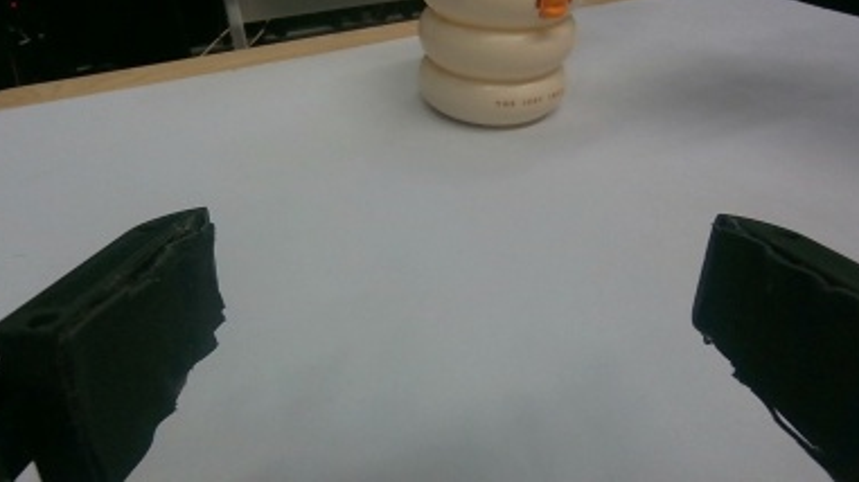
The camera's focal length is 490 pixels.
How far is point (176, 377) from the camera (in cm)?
7.5
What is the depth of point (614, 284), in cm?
21.9
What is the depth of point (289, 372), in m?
0.185
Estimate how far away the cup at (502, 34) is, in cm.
30.4
